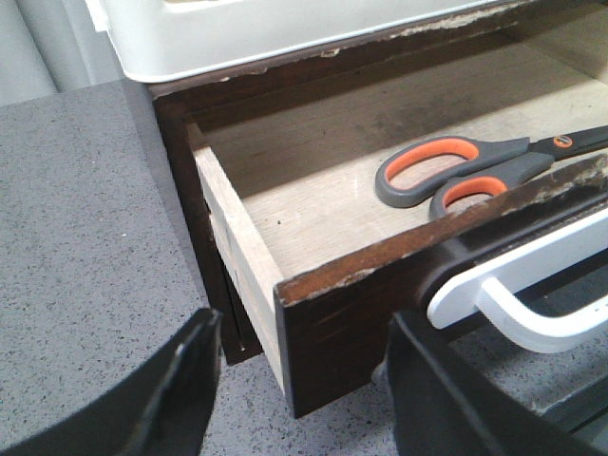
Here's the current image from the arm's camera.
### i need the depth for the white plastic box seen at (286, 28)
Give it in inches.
8.1

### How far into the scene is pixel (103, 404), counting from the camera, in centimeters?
7.1

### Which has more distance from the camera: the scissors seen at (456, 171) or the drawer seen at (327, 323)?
scissors

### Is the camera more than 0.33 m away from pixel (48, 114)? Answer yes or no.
yes

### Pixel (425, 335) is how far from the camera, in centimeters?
9.7

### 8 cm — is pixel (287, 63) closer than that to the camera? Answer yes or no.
no

